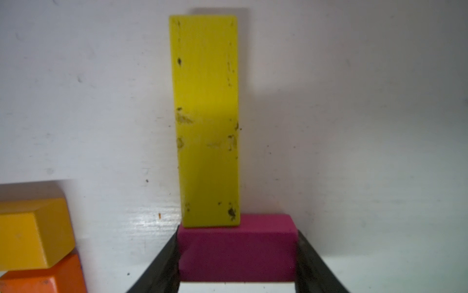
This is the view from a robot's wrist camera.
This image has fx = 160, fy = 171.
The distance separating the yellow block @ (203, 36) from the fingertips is 0.097 metres.
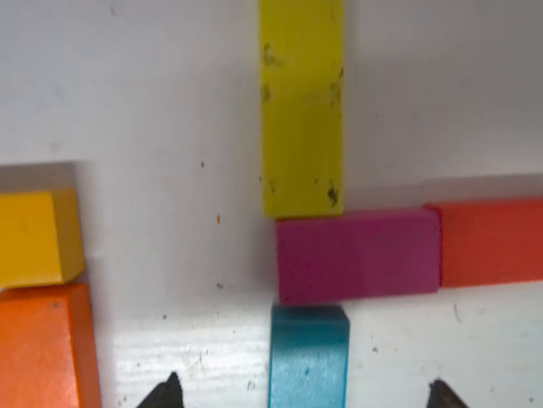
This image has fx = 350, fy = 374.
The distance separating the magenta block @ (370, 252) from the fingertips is 0.052 metres.
